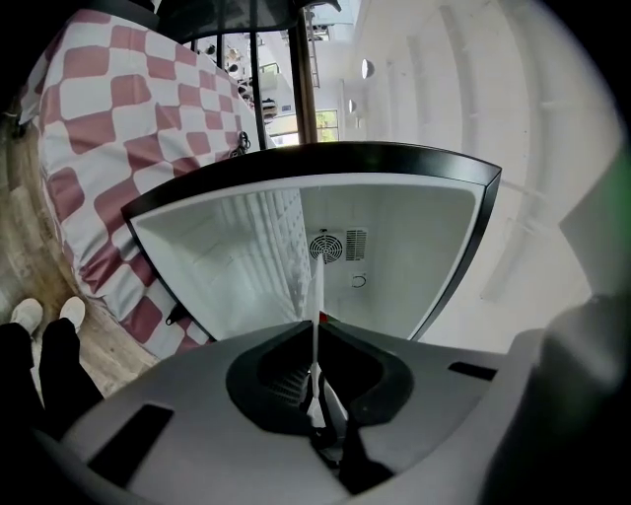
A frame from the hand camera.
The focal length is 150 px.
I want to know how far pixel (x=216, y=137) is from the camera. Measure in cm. 33.2 centimeters, roughly.
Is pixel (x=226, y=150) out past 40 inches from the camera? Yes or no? No
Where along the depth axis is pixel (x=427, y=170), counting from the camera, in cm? It's 8.3 centimeters away.
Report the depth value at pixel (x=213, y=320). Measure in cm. Pixel (x=213, y=320) sits about 28.0 centimeters away.
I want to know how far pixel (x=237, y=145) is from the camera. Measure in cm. The camera is 43.6 centimeters from pixel (x=237, y=145).
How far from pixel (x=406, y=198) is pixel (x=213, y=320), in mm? About 451 millimeters.
